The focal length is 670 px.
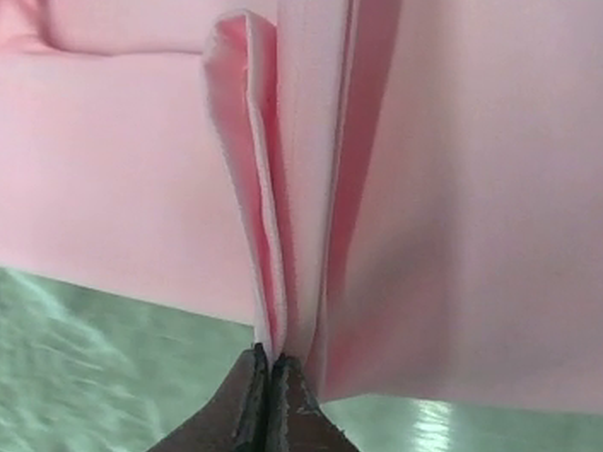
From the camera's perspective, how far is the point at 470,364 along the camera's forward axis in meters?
0.180

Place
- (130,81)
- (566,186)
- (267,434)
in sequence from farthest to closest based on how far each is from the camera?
(130,81) > (566,186) > (267,434)

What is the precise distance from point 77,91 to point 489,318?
0.168 metres

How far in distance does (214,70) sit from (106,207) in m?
0.087

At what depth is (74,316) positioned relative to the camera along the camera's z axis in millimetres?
263

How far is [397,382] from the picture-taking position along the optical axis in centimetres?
17.9

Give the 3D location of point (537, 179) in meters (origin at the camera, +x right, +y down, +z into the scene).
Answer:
(0.062, -0.012, 0.178)

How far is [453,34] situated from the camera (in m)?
0.181

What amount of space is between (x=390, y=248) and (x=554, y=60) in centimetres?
6.4

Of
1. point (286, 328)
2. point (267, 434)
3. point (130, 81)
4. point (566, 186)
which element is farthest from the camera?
point (130, 81)

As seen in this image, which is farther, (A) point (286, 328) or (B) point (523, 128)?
(B) point (523, 128)

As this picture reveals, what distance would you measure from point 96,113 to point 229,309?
8.7 centimetres

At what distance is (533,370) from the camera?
18.0cm

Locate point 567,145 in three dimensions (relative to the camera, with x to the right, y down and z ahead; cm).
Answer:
(7.0, -2.1, 17.7)

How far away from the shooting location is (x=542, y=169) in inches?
7.00

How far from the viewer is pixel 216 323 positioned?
242 millimetres

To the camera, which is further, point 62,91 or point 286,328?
point 62,91

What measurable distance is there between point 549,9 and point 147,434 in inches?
7.84

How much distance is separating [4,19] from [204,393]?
15.6 centimetres

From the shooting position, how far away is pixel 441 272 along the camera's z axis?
0.179m

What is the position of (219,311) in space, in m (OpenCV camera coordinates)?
(-0.029, 0.030, 0.234)

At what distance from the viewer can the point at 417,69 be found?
0.595 feet

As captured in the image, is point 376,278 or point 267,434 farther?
point 376,278
